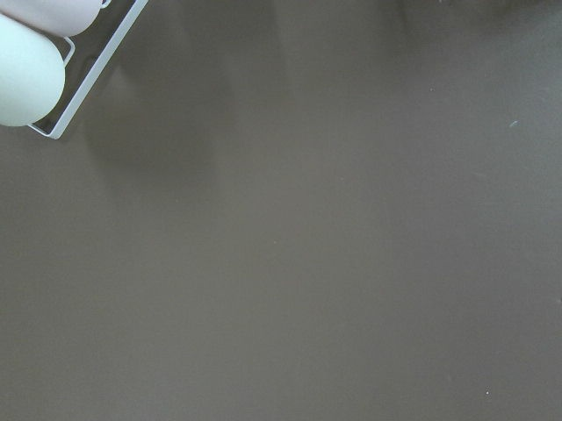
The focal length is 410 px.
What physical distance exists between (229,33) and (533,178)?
1.021 feet

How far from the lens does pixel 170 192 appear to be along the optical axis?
381 millimetres

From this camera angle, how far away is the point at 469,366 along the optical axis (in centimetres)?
37.3

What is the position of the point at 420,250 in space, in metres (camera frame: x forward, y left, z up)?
(0.375, -0.127, -0.035)

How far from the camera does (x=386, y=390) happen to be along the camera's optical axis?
374 mm

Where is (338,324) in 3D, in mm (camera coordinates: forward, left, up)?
(376, -53, -103)

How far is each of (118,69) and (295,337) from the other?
0.984ft

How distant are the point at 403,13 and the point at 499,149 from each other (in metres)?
0.154

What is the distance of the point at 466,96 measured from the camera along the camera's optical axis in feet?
1.235

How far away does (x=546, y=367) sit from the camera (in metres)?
0.371

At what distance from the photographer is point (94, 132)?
383 millimetres

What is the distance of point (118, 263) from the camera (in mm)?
381

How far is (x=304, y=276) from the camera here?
37.7 centimetres

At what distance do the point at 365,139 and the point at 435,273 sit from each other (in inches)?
5.46

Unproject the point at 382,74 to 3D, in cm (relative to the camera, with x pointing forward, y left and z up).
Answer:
(37.8, -9.4, 12.8)

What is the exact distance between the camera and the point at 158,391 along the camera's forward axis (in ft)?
1.243

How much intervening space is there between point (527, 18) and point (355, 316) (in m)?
0.318

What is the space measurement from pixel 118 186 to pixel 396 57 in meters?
0.285
